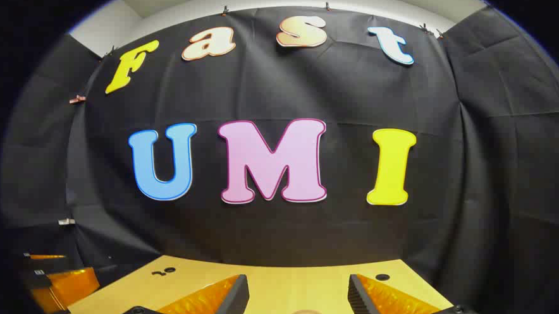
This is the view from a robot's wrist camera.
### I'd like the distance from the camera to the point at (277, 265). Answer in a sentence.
That's 68.4 cm.

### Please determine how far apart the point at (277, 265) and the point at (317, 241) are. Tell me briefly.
Best guess: 20.5 cm.

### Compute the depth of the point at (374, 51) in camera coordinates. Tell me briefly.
64.7 cm.

